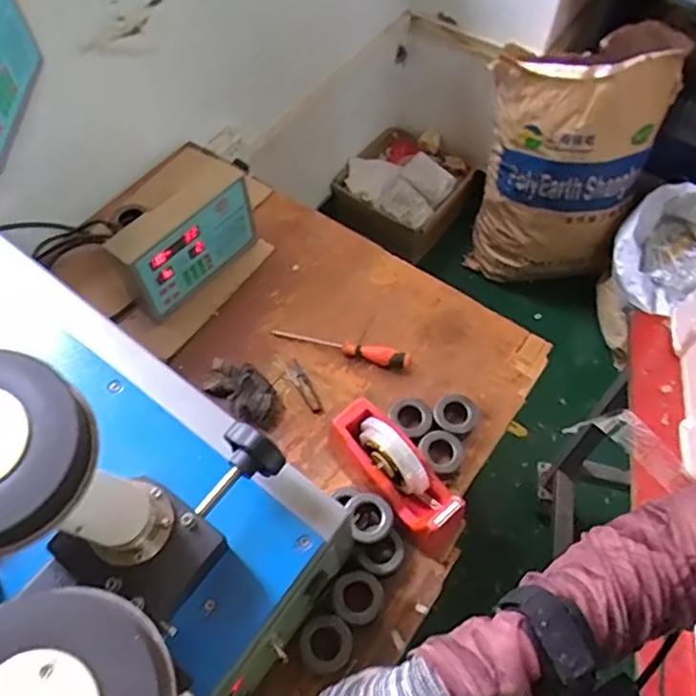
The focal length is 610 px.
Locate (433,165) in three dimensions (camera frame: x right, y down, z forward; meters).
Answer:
(0.235, -0.501, 1.667)

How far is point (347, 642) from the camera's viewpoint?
69.9 centimetres

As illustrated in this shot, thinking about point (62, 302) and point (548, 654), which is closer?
point (548, 654)

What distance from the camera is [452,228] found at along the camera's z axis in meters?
1.681

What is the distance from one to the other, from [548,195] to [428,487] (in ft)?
3.225

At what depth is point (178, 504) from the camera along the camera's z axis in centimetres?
54.3

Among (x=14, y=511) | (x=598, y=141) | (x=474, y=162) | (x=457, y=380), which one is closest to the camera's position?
(x=14, y=511)

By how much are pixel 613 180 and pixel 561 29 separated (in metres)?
0.356

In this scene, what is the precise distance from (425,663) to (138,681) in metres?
0.166

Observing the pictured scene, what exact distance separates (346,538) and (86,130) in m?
0.743

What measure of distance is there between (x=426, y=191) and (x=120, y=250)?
1.050 meters

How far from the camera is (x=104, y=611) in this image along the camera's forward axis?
0.360 meters

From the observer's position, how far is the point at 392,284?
967 mm

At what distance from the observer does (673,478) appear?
79.3 cm

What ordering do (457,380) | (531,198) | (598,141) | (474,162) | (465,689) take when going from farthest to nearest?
1. (474,162)
2. (531,198)
3. (598,141)
4. (457,380)
5. (465,689)

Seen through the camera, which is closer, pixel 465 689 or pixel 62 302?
pixel 465 689

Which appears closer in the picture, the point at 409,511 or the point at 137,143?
the point at 409,511

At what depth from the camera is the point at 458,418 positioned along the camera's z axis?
85.5 cm

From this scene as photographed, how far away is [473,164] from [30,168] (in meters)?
1.131

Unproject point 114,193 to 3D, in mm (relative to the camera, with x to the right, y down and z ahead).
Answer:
(-405, -268, 1052)

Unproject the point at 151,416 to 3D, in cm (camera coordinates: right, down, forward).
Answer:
(-20.6, 7.2, 63.7)

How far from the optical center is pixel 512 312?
1.766 m

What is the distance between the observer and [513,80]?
1.344 m
